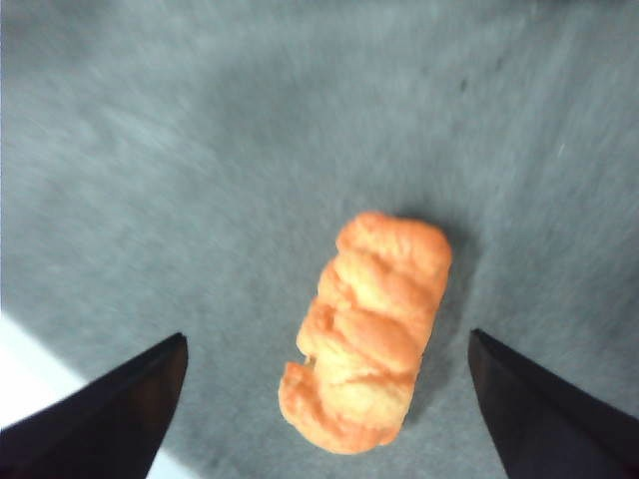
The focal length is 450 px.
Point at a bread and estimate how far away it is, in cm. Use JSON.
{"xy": [366, 326], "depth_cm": 19.3}
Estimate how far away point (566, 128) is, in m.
0.23
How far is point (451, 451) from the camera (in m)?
0.21
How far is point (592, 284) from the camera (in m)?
0.20
